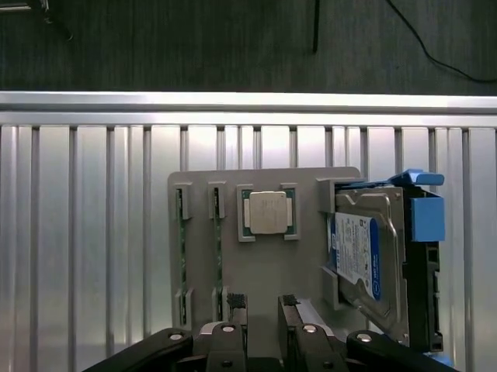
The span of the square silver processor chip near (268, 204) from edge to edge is 3.7 centimetres.
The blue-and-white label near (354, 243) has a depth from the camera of 25.4 centimetres.
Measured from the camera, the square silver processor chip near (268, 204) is 31.3 centimetres away.
